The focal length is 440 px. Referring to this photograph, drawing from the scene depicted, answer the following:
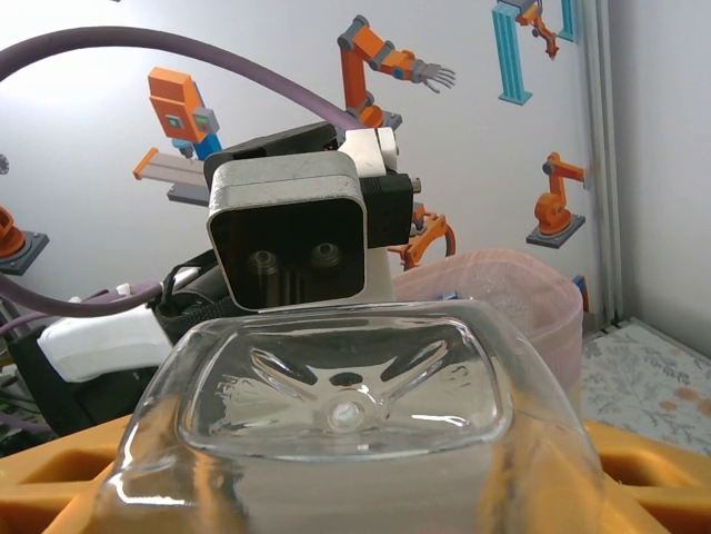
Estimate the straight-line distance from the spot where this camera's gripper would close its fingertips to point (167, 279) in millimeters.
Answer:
241

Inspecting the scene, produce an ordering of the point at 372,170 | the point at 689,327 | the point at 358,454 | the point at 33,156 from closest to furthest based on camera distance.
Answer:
the point at 358,454
the point at 372,170
the point at 33,156
the point at 689,327

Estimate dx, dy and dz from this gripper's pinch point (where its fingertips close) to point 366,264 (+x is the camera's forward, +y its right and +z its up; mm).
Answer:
(44, 2, 35)

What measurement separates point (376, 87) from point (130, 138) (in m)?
0.376

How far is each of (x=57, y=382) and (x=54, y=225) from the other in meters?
0.375

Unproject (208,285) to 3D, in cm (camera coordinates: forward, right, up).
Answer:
(26.3, -8.9, -1.2)

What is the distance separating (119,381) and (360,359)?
0.416 m

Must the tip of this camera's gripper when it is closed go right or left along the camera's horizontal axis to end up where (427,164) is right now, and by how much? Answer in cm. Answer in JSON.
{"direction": "right", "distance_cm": 11.9}

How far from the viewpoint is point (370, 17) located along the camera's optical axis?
0.648m

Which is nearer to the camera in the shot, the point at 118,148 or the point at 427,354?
the point at 427,354

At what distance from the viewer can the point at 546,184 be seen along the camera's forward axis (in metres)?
0.802

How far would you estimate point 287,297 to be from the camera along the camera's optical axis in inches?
5.65

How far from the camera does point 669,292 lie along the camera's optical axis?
821 millimetres

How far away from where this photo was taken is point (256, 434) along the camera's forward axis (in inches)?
2.53

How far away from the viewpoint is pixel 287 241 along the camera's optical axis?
12.5 centimetres

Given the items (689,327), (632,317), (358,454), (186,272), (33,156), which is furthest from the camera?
(632,317)

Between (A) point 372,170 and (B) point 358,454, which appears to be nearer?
(B) point 358,454

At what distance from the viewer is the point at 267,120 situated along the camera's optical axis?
0.665m

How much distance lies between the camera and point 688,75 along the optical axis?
64.6cm

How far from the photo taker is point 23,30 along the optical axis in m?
0.567

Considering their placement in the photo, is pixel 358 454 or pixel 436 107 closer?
pixel 358 454

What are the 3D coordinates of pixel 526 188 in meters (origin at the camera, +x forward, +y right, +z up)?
(0.797, 0.310, 0.141)

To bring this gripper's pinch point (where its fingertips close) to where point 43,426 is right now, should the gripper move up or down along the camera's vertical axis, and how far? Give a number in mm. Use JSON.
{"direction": "down", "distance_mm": 111}

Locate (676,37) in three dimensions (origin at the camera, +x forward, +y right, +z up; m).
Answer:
(0.646, 0.475, 0.340)

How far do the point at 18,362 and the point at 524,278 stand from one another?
0.568 meters

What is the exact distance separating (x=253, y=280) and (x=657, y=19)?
32.14 inches

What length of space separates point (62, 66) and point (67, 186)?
164mm
